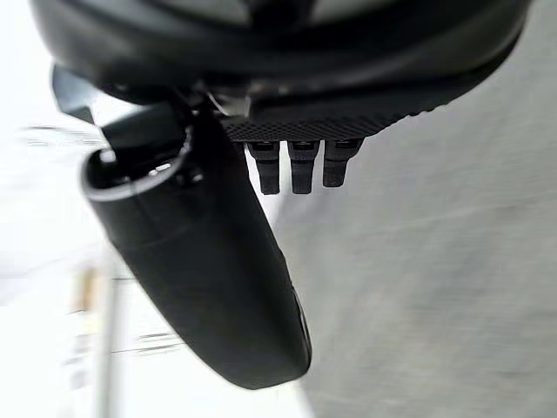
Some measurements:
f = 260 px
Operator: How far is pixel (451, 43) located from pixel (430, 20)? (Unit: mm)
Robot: 7 mm
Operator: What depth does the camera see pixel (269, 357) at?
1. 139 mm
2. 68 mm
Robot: 2.
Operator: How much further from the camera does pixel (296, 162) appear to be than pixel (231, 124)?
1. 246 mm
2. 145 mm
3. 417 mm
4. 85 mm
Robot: 4.
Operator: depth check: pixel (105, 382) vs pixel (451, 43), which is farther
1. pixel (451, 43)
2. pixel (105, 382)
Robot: 2.
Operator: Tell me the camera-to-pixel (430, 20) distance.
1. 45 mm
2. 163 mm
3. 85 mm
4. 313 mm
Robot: 1.
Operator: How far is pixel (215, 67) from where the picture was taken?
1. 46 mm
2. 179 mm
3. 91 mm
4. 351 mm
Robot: 1.
